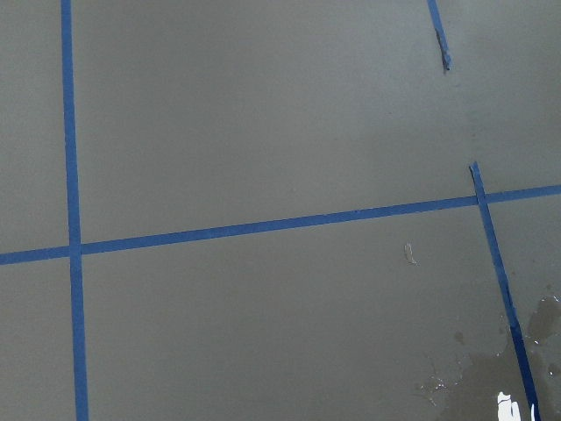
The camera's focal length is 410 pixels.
the spot at pixel (542, 56) vs the spot at pixel (301, 390) closest: spot at pixel (301, 390)
the spot at pixel (309, 297) depth from viewpoint (m): 0.385
straight-line distance the spot at pixel (309, 297) to the spot at pixel (191, 254) (m): 0.118
camera range to the spot at pixel (430, 189) (m): 0.421
distance camera to the spot at pixel (334, 96) (m): 0.432
